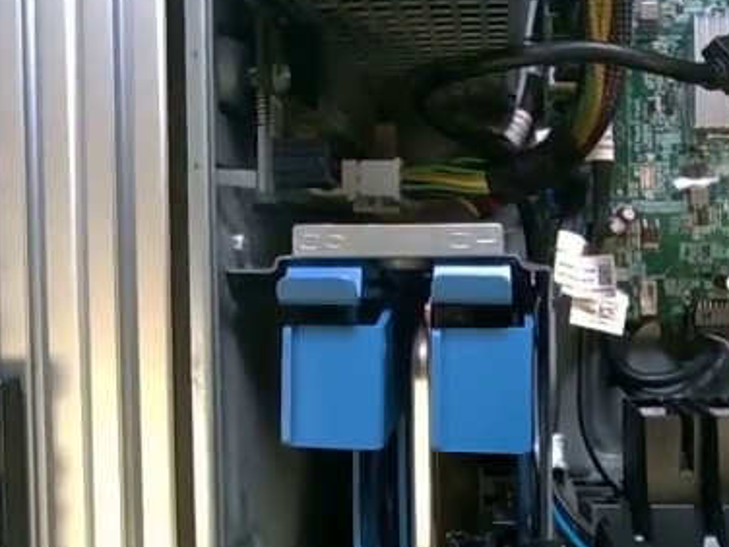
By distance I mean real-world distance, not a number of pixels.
dist the spot at (377, 429) to the spot at (348, 338): 0.8 inches
the spot at (377, 429)-the spot at (605, 392) closer to camera: the spot at (377, 429)
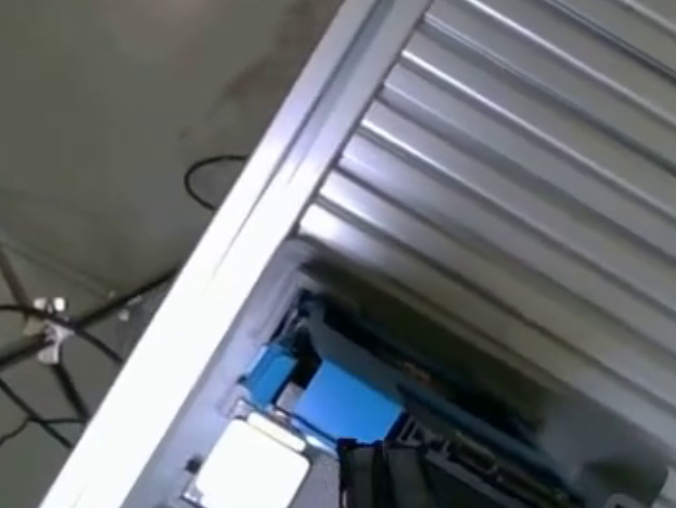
dist the spot at (638, 136) to the spot at (49, 132): 41.3 inches
the spot at (638, 136)-the spot at (49, 132) closer to camera: the spot at (638, 136)
